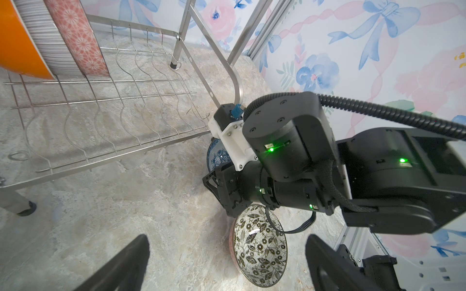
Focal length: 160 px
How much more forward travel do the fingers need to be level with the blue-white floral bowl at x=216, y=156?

24.1 centimetres

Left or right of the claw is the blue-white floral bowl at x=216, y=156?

Left

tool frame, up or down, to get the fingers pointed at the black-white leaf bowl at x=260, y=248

Down

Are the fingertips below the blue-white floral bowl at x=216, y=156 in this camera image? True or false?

True

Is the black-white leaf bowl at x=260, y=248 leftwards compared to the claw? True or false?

False

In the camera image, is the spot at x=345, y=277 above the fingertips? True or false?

False

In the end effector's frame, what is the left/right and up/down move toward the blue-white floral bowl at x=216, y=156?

2.4 centimetres to the left, 8.0 centimetres down

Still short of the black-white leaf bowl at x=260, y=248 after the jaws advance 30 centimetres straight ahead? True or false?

False

